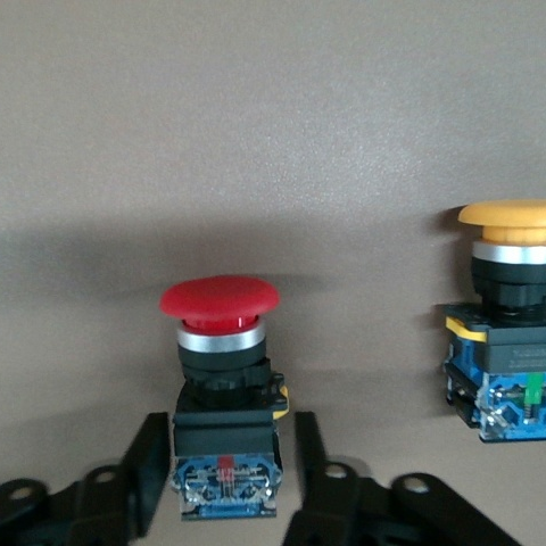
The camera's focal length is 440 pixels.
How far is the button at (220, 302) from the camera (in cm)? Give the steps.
Physical span ~ 3.7 cm
Endpoints: (160, 302), (279, 302)
Span in the image = 279 - 160 = 119 px
Distance = focal length * physical span / span in the image = 440 * 3.7 / 119 = 13.7 cm
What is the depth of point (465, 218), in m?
0.143
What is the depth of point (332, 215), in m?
0.157
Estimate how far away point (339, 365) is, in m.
0.166
